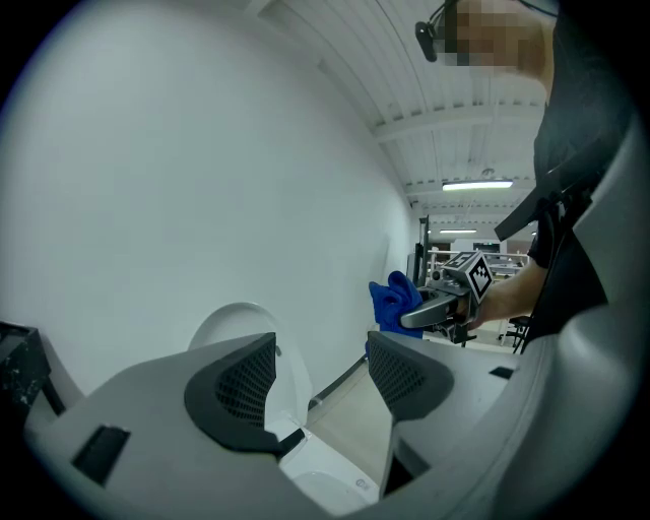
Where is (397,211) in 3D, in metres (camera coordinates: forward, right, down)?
(1.743, 0.884, -0.579)

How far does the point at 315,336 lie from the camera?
0.686 meters

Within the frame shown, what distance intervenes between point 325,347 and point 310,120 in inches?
46.28

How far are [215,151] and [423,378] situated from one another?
23.05 inches

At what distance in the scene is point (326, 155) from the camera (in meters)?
0.709

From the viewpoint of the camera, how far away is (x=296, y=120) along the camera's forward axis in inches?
21.33

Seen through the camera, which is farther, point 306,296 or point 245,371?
point 306,296

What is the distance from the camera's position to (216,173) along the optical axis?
1.144ft

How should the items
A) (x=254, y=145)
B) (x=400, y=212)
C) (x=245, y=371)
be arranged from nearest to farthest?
(x=245, y=371) → (x=254, y=145) → (x=400, y=212)

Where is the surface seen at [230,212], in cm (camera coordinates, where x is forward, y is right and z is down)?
(38.9, -27.5, -13.2)

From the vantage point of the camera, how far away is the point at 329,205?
29.07 inches

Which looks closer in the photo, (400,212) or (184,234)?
(184,234)

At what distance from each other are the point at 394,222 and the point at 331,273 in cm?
124.0

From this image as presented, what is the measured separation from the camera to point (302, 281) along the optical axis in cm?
61.8

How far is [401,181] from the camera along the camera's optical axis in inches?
74.61

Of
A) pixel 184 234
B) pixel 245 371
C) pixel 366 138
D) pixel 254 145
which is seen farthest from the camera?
pixel 366 138

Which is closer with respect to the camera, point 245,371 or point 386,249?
point 245,371

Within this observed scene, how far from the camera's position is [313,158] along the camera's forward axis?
637mm

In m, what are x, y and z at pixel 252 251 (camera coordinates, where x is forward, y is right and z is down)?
(0.446, -0.226, -0.023)

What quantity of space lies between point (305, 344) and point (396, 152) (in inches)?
76.58

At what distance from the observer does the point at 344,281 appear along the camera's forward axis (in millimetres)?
866

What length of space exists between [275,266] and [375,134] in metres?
1.517

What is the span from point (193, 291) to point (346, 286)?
0.736 m
